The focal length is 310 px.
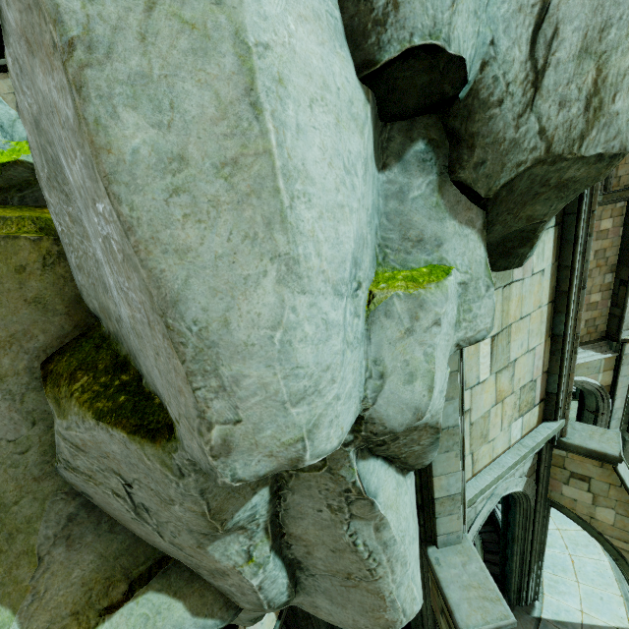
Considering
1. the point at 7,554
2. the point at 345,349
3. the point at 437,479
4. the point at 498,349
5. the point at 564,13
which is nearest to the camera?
the point at 345,349

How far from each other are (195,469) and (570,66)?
4100 mm

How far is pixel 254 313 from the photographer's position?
1.65 metres

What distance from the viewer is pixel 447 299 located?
2500 millimetres

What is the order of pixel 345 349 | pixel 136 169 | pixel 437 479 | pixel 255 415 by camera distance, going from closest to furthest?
pixel 136 169 < pixel 255 415 < pixel 345 349 < pixel 437 479

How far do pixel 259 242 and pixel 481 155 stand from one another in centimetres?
203

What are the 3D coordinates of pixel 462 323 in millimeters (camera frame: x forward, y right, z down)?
(2930, 1378, 87)

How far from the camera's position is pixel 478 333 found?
3078 millimetres

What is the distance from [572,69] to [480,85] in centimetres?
73

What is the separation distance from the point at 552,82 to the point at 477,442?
5.88m

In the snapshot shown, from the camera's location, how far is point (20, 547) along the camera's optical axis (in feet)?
11.2

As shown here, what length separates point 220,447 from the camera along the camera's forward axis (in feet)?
6.14

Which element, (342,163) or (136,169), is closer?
(136,169)

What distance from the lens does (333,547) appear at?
11.3 feet

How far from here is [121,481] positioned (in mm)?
3068

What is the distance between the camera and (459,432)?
481cm

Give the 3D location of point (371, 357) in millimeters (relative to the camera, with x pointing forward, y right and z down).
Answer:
(2447, 440, 333)

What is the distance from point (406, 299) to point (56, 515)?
14.6ft

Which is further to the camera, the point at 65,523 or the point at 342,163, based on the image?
the point at 65,523

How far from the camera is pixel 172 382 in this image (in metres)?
1.91

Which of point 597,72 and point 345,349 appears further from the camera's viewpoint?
point 597,72

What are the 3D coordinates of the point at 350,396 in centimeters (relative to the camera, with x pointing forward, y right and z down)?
(222, 25, 58)

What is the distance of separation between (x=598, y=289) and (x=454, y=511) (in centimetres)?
1011
